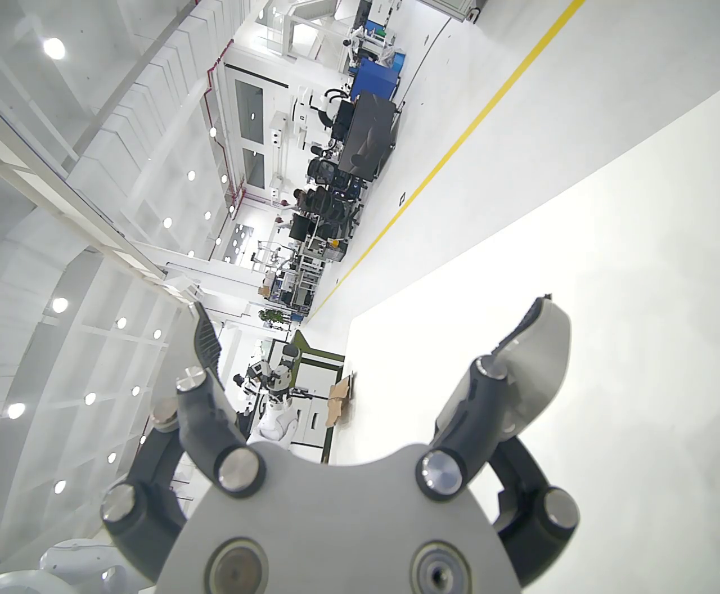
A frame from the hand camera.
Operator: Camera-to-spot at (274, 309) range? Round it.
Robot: 5.4 m
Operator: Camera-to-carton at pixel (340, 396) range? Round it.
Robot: 0.8 m
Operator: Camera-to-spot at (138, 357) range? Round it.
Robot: 5.2 m
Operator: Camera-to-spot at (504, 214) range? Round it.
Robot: 1.3 m
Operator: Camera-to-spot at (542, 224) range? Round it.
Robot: 0.3 m
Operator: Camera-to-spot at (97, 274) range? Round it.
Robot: 4.0 m
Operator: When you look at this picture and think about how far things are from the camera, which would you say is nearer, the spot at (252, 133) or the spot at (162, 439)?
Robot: The spot at (162, 439)
